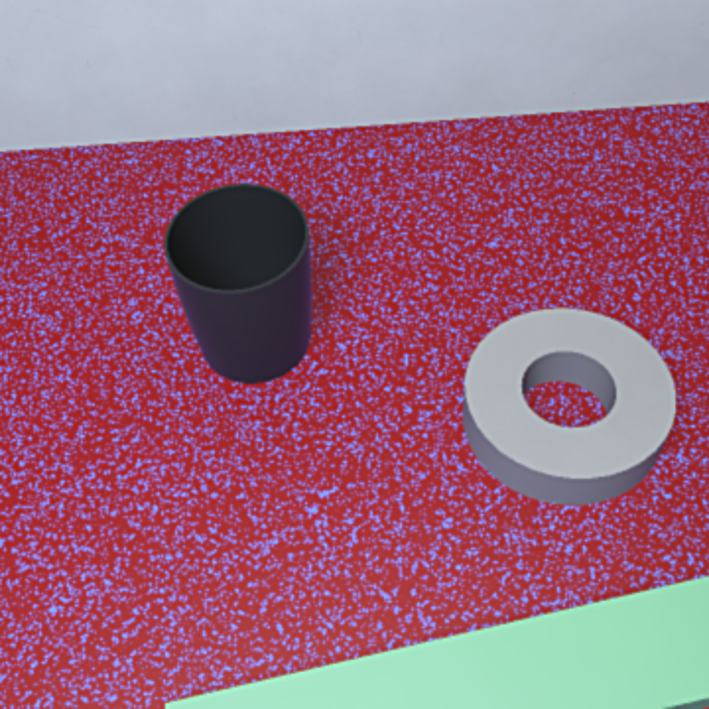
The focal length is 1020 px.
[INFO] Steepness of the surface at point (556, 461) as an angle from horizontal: 0°
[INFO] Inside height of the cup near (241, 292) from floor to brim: 0.058 m
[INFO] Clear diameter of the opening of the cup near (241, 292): 0.049 m
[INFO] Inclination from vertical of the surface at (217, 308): 1°
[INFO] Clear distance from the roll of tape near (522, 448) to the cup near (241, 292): 0.061 m
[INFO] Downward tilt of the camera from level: 54°
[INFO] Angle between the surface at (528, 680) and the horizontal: 0°
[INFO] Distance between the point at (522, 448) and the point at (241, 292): 0.108 m
